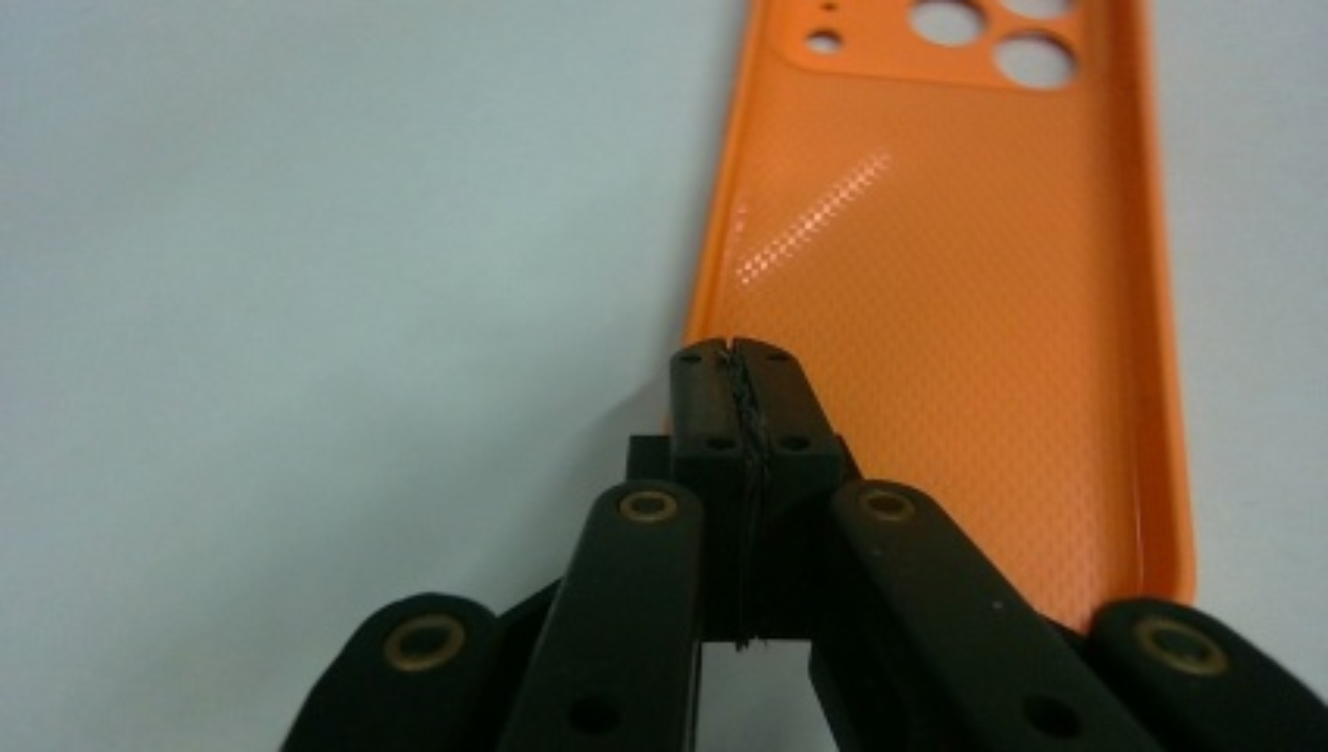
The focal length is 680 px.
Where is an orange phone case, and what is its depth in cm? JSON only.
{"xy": [938, 255], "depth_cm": 12.3}
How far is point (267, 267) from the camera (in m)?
0.135
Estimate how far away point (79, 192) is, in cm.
14.7
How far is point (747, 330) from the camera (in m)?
0.112
